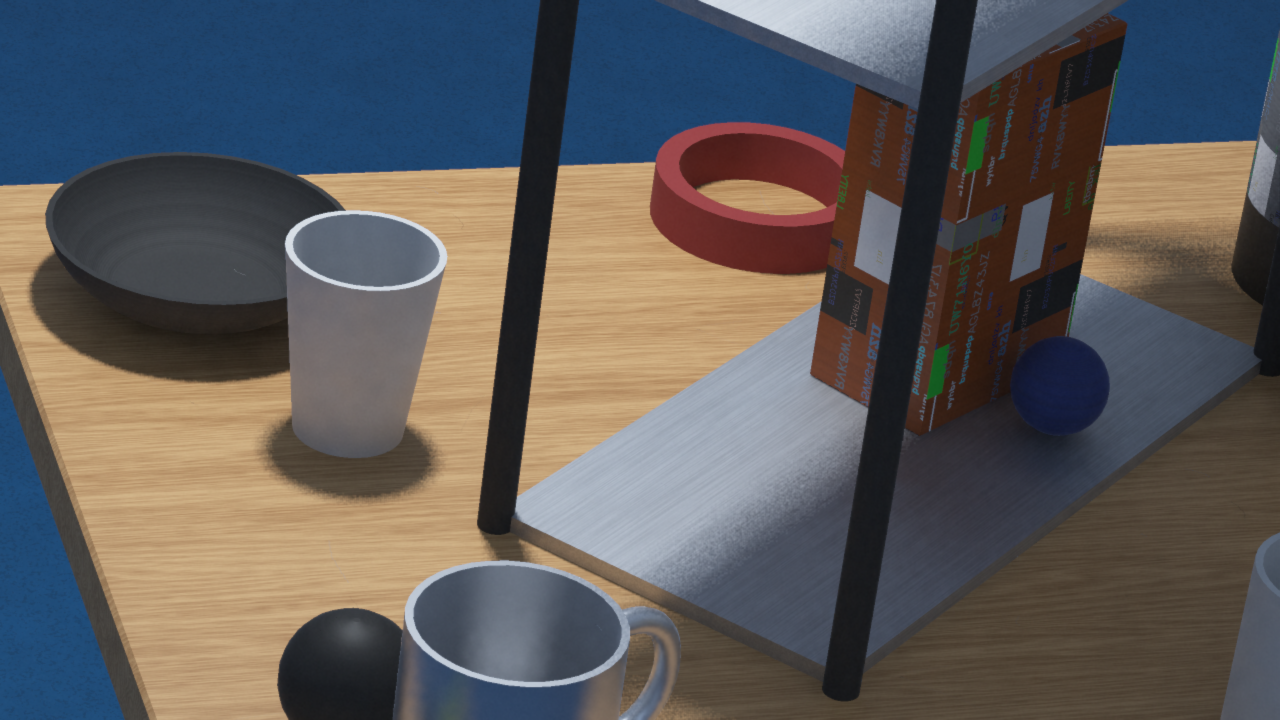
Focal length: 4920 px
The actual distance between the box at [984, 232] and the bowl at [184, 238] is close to 0.4 metres.
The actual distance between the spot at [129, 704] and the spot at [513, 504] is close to 0.2 metres.
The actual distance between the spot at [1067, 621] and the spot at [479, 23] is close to 1.8 metres.
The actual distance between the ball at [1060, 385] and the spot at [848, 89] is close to 1.7 metres.
